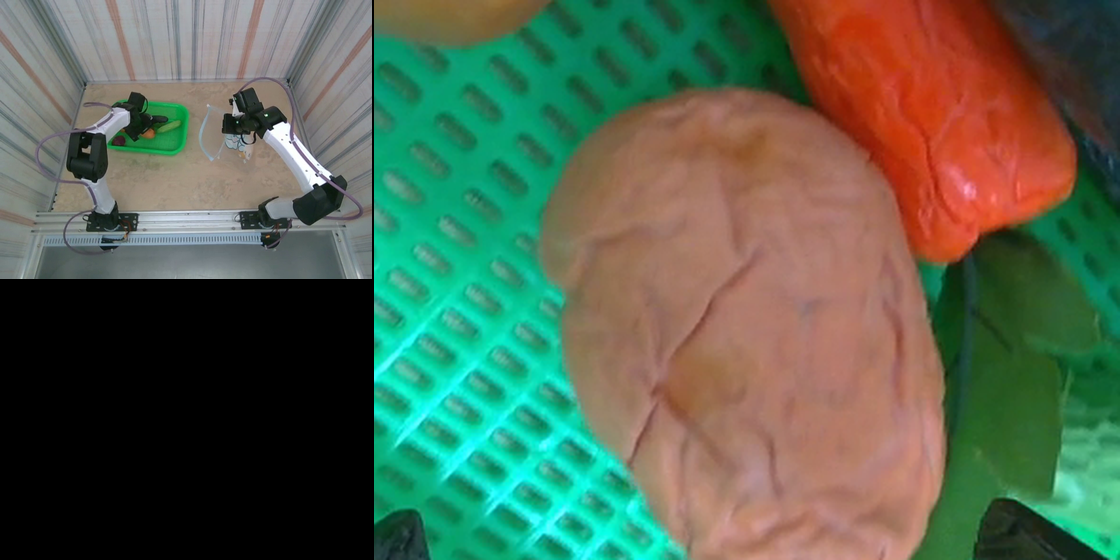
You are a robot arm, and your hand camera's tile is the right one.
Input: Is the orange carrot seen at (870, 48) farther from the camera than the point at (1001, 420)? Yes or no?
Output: no
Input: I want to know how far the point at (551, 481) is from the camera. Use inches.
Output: approx. 5.9 in
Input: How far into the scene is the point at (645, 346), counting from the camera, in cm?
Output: approx. 9.5 cm
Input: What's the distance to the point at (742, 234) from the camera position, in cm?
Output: approx. 9.6 cm
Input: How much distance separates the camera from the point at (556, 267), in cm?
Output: approx. 10.3 cm
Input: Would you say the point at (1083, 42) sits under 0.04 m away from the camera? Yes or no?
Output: no
